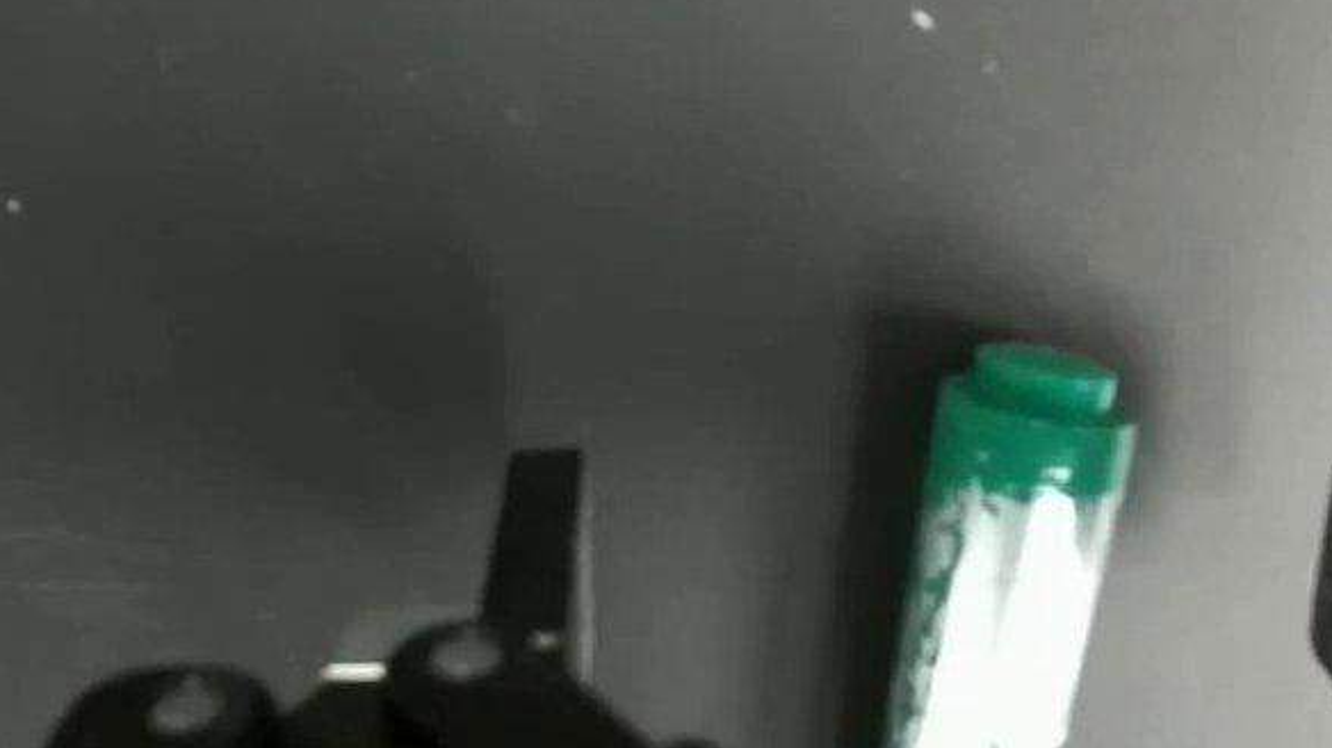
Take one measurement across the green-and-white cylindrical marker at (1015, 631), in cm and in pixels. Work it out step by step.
Real size: about 1.8 cm
Edges: (903, 613), (1085, 643)
Size in pixels = sqrt((1085 - 903)^2 + (643 - 613)^2) = 184 px
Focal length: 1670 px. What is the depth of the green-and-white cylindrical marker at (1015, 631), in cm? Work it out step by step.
Depth = focal length * real size / size in pixels = 1670 * 1.8 / 184 = 16.3 cm
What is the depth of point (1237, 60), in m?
0.175
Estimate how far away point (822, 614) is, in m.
0.188
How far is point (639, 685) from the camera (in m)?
0.189
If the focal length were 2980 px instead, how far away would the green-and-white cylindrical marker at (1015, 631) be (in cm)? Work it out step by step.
Depth = focal length * real size / size in pixels = 2980 * 1.8 / 184 = 29.2 cm
